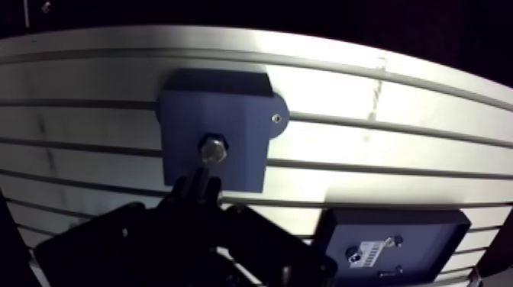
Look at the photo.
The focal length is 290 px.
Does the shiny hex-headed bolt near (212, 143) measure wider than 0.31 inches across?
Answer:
Yep.
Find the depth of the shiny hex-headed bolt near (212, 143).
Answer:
Maybe 18.9 centimeters.
